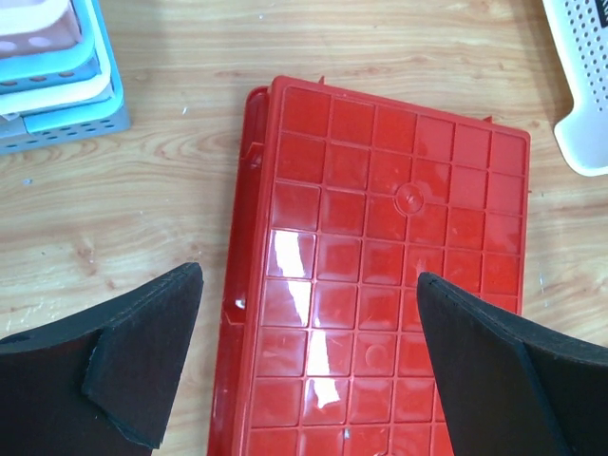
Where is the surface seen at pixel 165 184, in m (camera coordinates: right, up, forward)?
(-0.133, 0.043, 0.342)

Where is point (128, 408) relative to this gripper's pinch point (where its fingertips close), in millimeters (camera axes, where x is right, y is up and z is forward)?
(-45, -26, -56)

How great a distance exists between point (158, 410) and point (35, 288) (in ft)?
0.896

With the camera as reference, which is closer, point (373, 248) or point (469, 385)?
point (469, 385)

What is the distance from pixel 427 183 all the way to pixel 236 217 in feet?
0.580

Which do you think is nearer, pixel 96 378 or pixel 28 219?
pixel 96 378

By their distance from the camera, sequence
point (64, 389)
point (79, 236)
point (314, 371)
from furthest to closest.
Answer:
point (79, 236)
point (314, 371)
point (64, 389)

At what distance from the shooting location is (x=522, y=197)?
354 mm

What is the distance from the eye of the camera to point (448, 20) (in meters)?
0.432

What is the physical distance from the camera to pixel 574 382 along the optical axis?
60mm

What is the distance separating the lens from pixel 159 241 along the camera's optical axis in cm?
33.8

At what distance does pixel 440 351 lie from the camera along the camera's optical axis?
12.2cm

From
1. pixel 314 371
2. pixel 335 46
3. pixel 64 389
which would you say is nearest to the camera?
pixel 64 389

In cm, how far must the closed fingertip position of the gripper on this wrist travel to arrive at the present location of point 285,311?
14.1

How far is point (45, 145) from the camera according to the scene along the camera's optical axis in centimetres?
31.5

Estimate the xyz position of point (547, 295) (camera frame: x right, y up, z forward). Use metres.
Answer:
(0.292, -0.079, 0.451)

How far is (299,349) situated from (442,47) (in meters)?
0.373

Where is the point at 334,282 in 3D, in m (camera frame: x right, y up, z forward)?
(0.020, -0.041, 0.298)

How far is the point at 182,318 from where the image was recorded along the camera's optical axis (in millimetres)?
130

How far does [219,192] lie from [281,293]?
0.128 metres

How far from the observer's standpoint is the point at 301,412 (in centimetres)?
28.2

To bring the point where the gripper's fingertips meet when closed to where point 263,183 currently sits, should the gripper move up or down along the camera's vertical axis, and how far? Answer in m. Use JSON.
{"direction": "up", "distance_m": 0.055}

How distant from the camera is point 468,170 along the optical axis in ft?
1.116

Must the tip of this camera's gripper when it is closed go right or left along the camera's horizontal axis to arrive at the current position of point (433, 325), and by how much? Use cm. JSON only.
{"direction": "right", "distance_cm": 4.4}

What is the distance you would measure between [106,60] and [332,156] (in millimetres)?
169

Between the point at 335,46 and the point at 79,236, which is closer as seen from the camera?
the point at 79,236

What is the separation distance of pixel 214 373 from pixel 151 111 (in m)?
0.251
